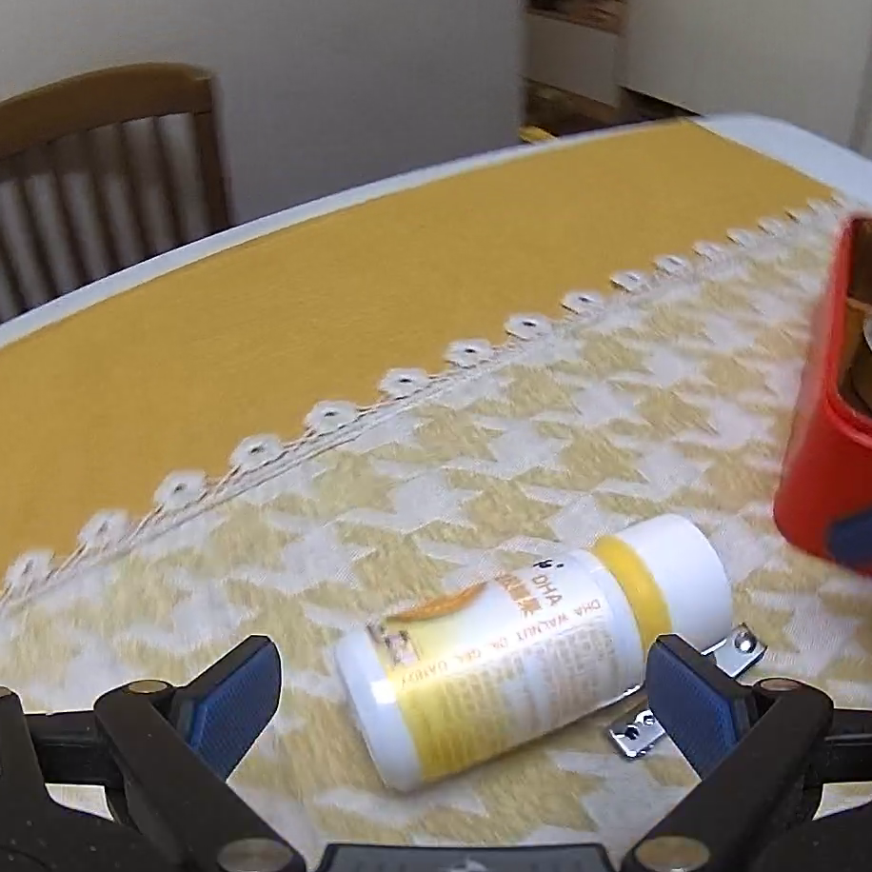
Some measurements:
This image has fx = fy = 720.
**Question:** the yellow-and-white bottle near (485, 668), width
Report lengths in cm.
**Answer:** 4.3

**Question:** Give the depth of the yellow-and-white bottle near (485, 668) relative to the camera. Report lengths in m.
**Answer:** 0.166

